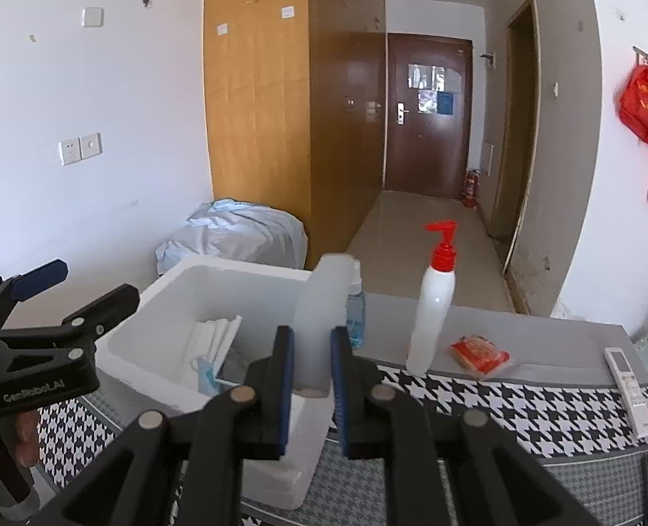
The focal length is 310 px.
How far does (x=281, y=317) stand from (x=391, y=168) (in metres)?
3.645

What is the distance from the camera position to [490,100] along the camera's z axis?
2577mm

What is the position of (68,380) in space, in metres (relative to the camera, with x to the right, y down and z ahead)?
(-0.105, 0.050, 0.085)

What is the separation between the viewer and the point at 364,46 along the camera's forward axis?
6.359ft

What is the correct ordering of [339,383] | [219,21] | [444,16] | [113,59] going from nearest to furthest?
[339,383], [113,59], [219,21], [444,16]

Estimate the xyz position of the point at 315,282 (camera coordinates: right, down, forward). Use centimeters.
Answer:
(-0.4, 0.9, 14.5)

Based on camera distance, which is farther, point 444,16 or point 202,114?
point 444,16

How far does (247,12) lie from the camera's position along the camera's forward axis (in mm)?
1041

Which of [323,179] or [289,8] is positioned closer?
[289,8]

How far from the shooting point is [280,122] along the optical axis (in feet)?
4.211

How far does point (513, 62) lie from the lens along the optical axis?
172.8cm

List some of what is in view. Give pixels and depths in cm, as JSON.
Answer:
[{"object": "pump bottle", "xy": [433, 311], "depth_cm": 31.7}, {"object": "checked cloth", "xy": [510, 405], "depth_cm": 30.3}, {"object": "pale translucent bottle", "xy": [319, 316], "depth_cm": 13.0}]

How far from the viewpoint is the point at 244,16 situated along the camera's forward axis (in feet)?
3.462

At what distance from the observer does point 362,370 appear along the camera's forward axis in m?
0.095

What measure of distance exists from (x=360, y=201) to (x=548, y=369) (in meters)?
2.292

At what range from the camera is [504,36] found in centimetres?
179.2

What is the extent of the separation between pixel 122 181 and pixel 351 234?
5.607ft

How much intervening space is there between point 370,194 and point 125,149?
2332 mm
